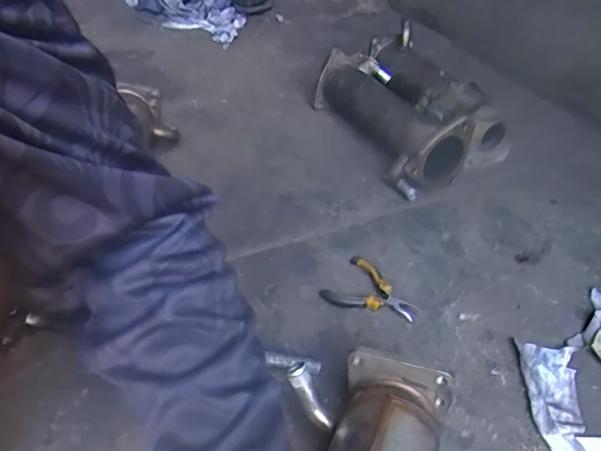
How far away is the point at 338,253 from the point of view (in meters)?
0.665

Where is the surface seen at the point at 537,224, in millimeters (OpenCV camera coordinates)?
(341, -1, 701)

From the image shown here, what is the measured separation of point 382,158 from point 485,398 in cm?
41.3

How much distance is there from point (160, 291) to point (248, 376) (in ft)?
0.200

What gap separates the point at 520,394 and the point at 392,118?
1.438 feet

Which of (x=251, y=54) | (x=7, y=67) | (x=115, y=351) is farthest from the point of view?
(x=251, y=54)

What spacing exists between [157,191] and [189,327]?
6.9 centimetres

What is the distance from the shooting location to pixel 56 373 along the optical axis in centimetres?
51.7

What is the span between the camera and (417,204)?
0.748m

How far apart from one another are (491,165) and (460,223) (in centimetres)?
16.5

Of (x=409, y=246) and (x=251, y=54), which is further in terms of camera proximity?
(x=251, y=54)

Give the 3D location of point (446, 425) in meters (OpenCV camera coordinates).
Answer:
(0.146, 0.200, 0.489)

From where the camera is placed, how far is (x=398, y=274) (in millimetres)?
642

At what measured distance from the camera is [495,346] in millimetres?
570

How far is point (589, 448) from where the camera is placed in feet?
1.541

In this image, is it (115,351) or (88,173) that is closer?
(88,173)

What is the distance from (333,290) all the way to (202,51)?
0.699m

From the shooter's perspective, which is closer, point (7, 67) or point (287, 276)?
point (7, 67)

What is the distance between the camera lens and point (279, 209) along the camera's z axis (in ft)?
2.416

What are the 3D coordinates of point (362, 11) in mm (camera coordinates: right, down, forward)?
(167, -582, 1326)

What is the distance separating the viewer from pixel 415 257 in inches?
26.50

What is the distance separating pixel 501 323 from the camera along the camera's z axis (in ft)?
1.926

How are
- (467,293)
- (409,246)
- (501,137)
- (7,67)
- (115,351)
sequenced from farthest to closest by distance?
1. (501,137)
2. (409,246)
3. (467,293)
4. (115,351)
5. (7,67)
